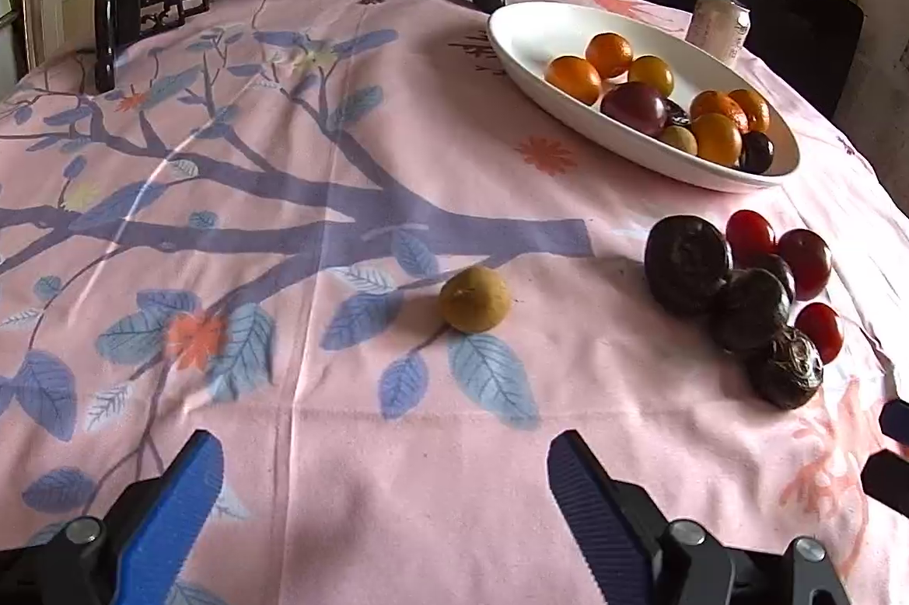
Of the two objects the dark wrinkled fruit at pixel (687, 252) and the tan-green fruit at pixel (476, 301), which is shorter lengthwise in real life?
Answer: the tan-green fruit
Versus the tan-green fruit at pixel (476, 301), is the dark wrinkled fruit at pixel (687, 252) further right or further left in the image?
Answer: right
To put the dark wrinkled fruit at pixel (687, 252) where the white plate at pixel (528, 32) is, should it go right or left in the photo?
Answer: left
